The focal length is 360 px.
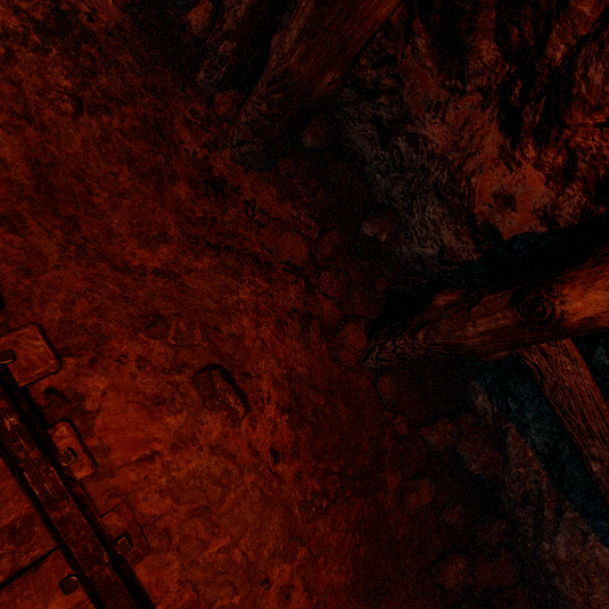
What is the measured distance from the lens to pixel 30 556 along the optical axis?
1269 millimetres

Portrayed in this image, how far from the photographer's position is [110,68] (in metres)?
1.99

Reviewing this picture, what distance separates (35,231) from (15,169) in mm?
282

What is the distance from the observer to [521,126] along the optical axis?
202cm

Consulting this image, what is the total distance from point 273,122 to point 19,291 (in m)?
1.56

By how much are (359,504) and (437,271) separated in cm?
172

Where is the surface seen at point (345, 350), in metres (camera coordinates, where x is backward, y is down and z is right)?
(-2.33, 0.30, 0.26)

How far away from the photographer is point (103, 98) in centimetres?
189

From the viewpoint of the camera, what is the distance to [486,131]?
7.37 feet

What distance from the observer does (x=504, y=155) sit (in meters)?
2.13

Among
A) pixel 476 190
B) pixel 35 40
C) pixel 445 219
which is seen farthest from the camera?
pixel 445 219

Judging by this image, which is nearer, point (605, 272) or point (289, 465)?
point (605, 272)

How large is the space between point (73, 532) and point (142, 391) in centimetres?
59

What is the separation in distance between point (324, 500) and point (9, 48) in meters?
2.66

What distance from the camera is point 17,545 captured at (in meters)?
1.27

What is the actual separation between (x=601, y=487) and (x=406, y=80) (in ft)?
8.89

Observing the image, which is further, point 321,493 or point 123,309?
point 321,493

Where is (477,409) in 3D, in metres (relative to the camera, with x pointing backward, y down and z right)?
(-2.95, 0.85, 1.39)

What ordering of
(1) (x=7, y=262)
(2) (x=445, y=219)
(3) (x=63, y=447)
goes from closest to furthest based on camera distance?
(3) (x=63, y=447)
(1) (x=7, y=262)
(2) (x=445, y=219)

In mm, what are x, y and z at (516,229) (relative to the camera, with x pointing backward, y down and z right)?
(-2247, -436, 1247)

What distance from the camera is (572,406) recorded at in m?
1.97

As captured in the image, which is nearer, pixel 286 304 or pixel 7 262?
pixel 7 262

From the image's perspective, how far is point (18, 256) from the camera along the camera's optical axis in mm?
1590
